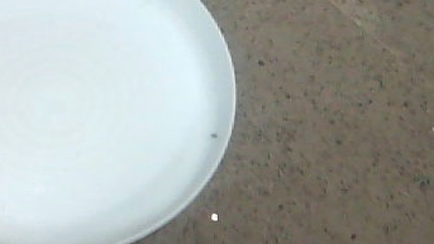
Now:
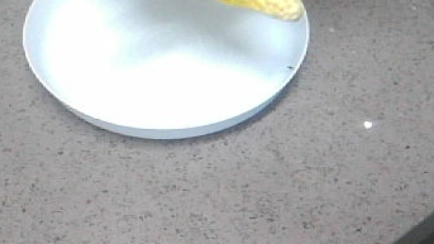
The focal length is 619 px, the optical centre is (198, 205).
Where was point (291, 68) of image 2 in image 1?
[217, 138]
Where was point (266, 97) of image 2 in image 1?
[187, 189]
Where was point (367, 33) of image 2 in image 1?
[304, 65]
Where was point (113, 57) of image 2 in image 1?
out of view
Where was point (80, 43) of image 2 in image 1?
out of view
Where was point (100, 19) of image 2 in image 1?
out of view
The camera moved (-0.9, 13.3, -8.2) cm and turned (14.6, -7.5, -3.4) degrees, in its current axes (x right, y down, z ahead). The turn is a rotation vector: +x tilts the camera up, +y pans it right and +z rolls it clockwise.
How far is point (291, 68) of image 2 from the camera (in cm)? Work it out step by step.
In image 1: (217, 138)
Lens distortion: small
Corrected for the turn = (217, 138) rotated by (-14.6, 7.5, 3.4) degrees = (299, 301)
Disparity in y = 301 - 68 = 233 px
Pixels from centre = 301 - 205 = 96 px
Depth = (focal length * move down - pixels from centre * move ahead) / disparity = (619 * 13.3 - 96 * (-8.2)) / 233 = (8232.7 - (-787.2)) / 233 = 9019.9 / 233 = 38.7 cm
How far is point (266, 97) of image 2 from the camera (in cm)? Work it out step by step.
In image 1: (187, 189)
Lens distortion: small
Corrected for the turn = (187, 189) rotated by (-14.6, 7.5, 3.4) degrees = (266, 352)
Disparity in y = 352 - 97 = 255 px
Pixels from centre = 352 - 205 = 147 px
Depth = (focal length * move down - pixels from centre * move ahead) / disparity = (619 * 13.3 - 147 * (-8.2)) / 255 = (8232.7 - (-1205.4)) / 255 = 9438.1 / 255 = 37.0 cm
